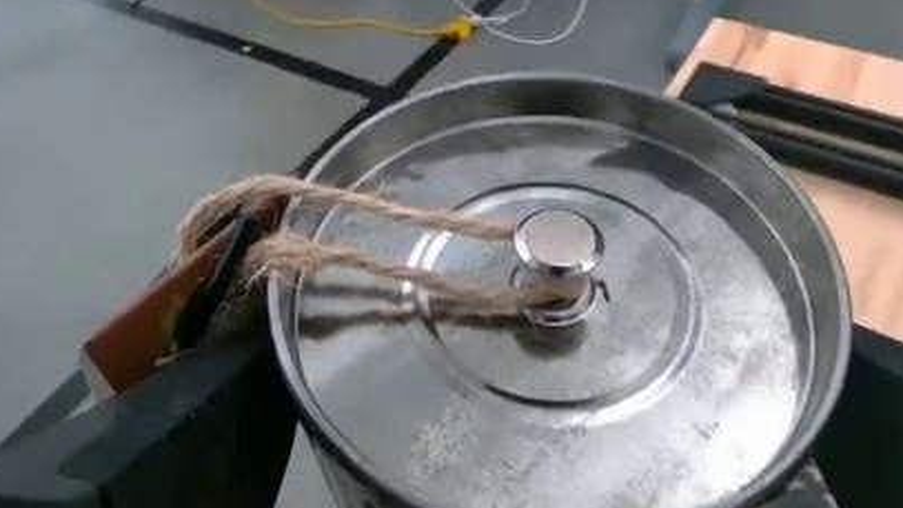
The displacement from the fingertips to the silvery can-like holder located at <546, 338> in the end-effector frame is 0.2 centimetres left, 0.8 centimetres up and 1.2 centimetres back.
